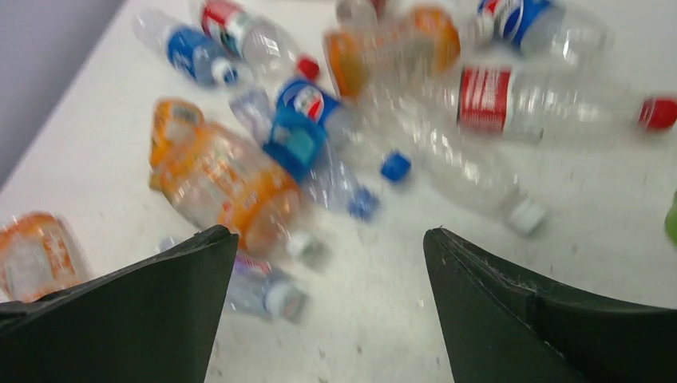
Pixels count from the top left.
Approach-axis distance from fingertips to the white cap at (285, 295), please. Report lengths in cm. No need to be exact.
roughly 5 centimeters
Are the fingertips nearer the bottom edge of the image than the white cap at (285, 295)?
no
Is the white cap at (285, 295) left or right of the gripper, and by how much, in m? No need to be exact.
left by 0.04 meters
